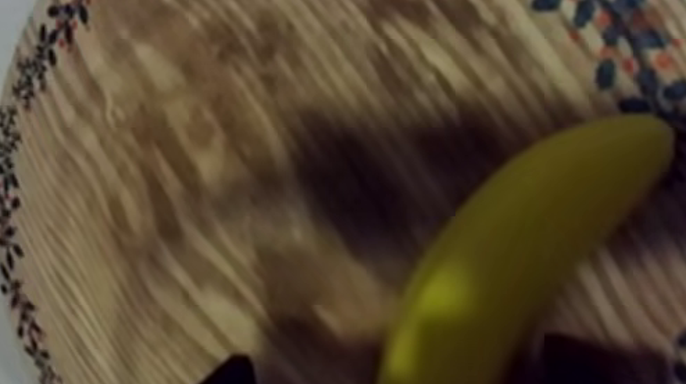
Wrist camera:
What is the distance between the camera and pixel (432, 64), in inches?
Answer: 6.0
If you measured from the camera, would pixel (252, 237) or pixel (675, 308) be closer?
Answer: pixel (675, 308)
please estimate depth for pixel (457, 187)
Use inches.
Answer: 6.1
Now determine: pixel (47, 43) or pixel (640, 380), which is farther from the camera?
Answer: pixel (47, 43)
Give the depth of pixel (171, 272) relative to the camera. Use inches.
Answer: 8.5
